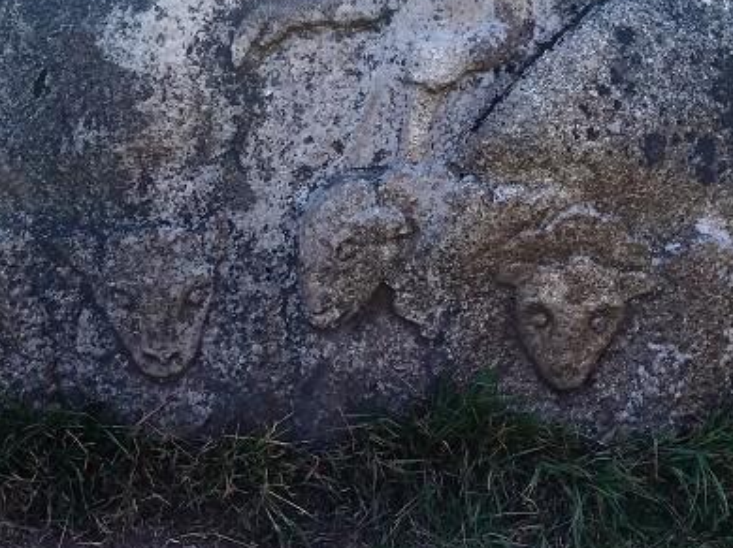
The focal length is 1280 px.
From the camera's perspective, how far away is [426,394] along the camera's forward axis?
3.10 meters

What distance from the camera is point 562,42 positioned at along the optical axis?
2915 millimetres

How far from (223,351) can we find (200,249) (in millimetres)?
251

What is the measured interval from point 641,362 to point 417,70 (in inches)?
35.4

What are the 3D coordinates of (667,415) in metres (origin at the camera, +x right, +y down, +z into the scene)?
(0.74, 0.35, 3.16)

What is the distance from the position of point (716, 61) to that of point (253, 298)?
121cm

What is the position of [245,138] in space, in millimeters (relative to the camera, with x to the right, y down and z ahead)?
(-277, -312, 2937)

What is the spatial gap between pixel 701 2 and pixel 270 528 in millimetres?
1586

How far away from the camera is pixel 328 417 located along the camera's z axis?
3.09 meters

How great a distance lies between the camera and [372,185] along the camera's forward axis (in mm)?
2937

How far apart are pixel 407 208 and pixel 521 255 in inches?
11.5

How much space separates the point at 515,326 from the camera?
10.1 ft

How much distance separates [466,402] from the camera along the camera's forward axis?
3.05 meters

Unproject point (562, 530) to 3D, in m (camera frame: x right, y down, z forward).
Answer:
(0.46, 0.61, 3.06)

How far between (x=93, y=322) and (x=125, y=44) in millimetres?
658

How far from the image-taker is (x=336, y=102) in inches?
116

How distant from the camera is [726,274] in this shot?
305 centimetres

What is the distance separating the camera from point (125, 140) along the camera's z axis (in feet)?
9.48
